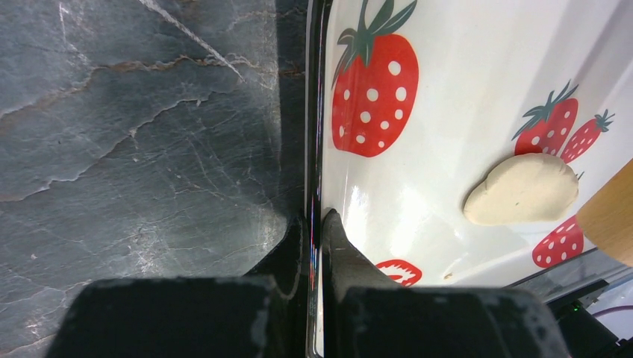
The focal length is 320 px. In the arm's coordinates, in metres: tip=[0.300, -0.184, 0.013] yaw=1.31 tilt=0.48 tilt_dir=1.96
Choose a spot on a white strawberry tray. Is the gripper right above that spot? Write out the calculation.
White strawberry tray: at (454, 96)
Going straight down, the gripper lands at: (312, 212)
Error right in the picture ≈ 0.069 m
Error up in the picture ≈ 0.047 m
Picture right, in the arm's axes = (cos(yaw), sin(yaw)) = (cos(1.31), sin(1.31)) = (0.258, 0.966)
Picture up, in the arm's axes = (-sin(yaw), cos(yaw)) = (-0.966, 0.258)
Move = error right × picture right + error up × picture up = 0.069 × (0.258, 0.966) + 0.047 × (-0.966, 0.258) = (-0.028, 0.079) m
New position = tip + move = (0.300, -0.184) + (-0.028, 0.079) = (0.272, -0.105) m
Distance to move = √((-0.028)² + 0.079²) = 0.084 m
Lined up (within 0.02 m)? 0.084 ≥ 0.02, so no
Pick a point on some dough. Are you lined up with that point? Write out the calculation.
Dough: at (526, 193)
Going straight down, the gripper lands at: (312, 212)
Error right in the picture ≈ 0.148 m
Error up in the picture ≈ -0.027 m, after correcting for the viewing angle (in raw pixels, the point is above the landing spot)
Picture right, in the arm's axes = (cos(yaw), sin(yaw)) = (cos(1.31), sin(1.31)) = (0.258, 0.966)
Picture up, in the arm's axes = (-sin(yaw), cos(yaw)) = (-0.966, 0.258)
Move = error right × picture right + error up × picture up = 0.148 × (0.258, 0.966) + (-0.027) × (-0.966, 0.258) = (0.064, 0.136) m
New position = tip + move = (0.300, -0.184) + (0.064, 0.136) = (0.364, -0.048) m
Distance to move = √(0.064² + 0.136²) = 0.150 m
Lined up (within 0.02 m)? 0.150 ≥ 0.02, so no
